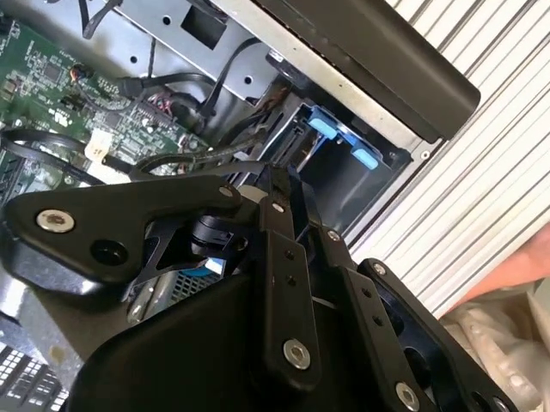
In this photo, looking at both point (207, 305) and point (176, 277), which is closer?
point (207, 305)

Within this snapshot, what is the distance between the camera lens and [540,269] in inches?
20.47

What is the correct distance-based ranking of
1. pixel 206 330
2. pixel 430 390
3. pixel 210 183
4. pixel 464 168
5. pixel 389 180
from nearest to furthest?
pixel 206 330 → pixel 430 390 → pixel 210 183 → pixel 389 180 → pixel 464 168

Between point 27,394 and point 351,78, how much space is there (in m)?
0.415

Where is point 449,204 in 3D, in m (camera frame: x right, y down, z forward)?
(0.202, -0.001, 0.390)

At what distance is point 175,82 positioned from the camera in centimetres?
30.0

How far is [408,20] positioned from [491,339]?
0.543 m

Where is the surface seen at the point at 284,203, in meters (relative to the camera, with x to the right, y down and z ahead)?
(0.004, -0.001, 0.124)

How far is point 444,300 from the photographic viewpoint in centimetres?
45.6

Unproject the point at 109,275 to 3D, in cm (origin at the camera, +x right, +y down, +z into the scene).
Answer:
(-3.1, 1.3, 6.4)

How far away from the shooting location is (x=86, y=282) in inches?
2.46

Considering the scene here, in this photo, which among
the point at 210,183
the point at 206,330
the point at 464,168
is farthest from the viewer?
the point at 464,168

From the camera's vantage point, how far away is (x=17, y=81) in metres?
0.289

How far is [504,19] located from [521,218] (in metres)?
0.227

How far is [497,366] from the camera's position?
53.2 cm

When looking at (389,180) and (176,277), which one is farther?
(176,277)

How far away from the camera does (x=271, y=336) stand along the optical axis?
2.53 inches

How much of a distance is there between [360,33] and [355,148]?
0.060 metres

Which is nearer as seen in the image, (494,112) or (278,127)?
(278,127)

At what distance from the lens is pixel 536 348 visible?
0.596 metres

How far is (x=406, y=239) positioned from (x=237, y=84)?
11.16 inches

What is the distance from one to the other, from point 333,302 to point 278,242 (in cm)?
2.3

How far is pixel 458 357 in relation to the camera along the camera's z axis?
8.9cm
